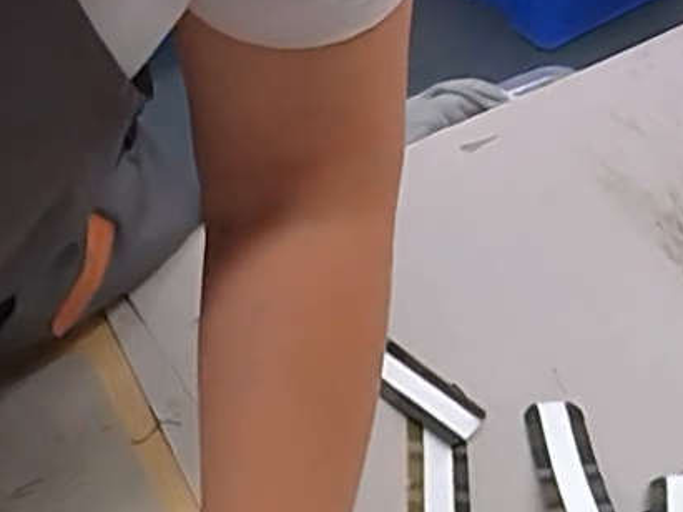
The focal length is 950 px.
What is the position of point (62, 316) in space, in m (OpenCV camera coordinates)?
(-0.142, 0.030, 0.483)

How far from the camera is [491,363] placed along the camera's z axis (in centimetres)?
54.6

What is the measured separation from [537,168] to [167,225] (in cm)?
25.4

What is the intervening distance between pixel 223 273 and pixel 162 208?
0.725 feet

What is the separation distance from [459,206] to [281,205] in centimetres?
31.0

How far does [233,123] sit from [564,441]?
27.2cm

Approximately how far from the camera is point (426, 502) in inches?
18.88

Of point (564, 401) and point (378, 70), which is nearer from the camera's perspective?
point (378, 70)

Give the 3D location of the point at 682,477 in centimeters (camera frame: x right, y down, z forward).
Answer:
(17.4, 11.3, 49.0)

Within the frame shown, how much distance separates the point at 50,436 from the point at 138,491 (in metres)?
0.054

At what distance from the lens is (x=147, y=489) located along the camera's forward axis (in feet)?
1.576

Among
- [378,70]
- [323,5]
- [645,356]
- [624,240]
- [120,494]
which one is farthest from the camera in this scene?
[624,240]

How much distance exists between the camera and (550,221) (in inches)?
24.29

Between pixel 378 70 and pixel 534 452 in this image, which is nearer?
pixel 378 70

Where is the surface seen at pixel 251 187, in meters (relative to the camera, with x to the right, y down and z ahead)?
(-0.032, -0.025, 0.334)

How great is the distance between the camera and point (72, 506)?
0.470 meters

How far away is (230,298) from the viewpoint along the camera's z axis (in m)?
0.346

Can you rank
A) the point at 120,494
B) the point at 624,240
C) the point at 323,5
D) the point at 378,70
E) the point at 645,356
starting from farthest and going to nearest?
the point at 624,240 > the point at 645,356 > the point at 120,494 > the point at 378,70 > the point at 323,5

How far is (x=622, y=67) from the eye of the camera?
2.308ft

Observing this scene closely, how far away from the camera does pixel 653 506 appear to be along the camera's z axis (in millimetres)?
480

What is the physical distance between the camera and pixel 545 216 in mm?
619

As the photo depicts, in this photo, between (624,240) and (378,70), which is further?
(624,240)

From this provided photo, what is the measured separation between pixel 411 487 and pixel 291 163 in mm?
226
